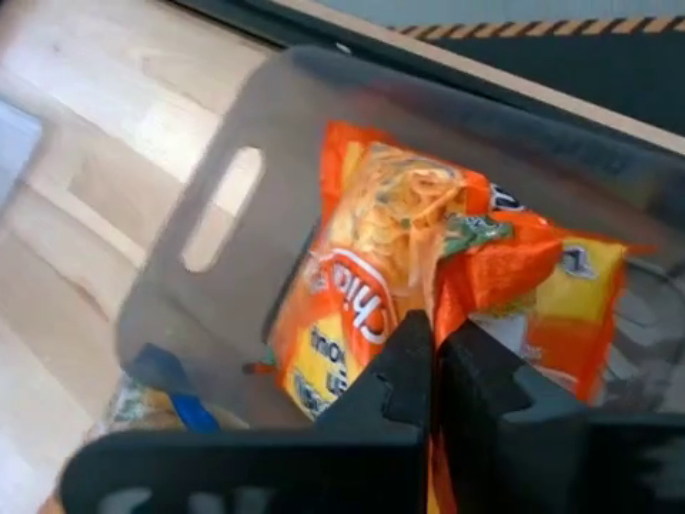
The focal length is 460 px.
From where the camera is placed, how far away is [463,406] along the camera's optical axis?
0.08m

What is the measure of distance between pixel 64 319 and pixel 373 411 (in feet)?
0.99

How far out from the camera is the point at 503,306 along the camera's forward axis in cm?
10.6

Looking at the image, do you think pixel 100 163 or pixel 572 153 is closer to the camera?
pixel 572 153

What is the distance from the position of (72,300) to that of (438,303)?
28.3 cm

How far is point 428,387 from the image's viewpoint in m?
0.07

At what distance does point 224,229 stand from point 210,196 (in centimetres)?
2.4

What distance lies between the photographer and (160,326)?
0.900 feet

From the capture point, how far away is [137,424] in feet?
0.72

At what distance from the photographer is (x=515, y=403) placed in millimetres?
61

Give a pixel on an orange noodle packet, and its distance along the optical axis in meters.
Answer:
[398,286], 0.109 meters

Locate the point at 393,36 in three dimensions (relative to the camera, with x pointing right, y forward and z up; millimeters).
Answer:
(27, 243, 117)

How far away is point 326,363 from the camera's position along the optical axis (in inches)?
4.98

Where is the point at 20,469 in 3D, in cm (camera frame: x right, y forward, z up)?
(-19.0, 29.0, -12.6)

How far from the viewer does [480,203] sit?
10.9 centimetres

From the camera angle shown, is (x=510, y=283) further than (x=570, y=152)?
No

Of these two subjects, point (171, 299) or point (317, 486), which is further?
point (171, 299)

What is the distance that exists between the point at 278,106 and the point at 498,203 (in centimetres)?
19.6
